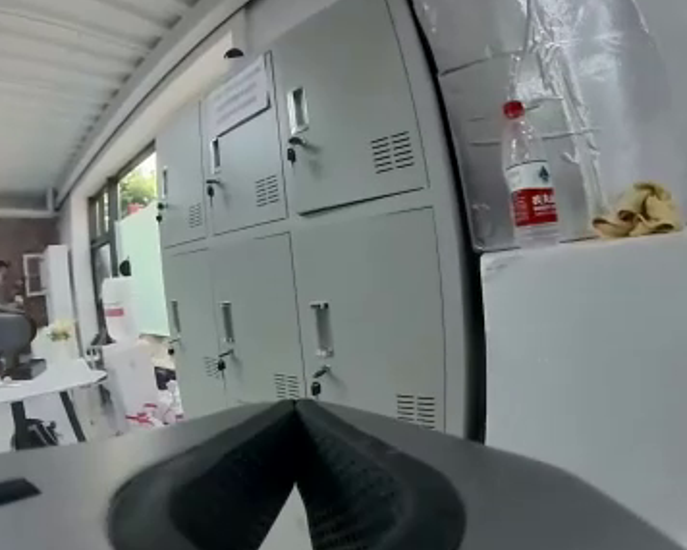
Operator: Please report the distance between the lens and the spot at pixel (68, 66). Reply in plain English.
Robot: About 122.5 cm from the camera.
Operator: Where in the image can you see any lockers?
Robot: (313, 236)
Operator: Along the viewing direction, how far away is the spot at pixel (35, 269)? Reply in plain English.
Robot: It's about 289.3 cm away.
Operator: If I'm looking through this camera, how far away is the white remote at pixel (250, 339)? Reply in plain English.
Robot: No white remote in view, so I can't say.
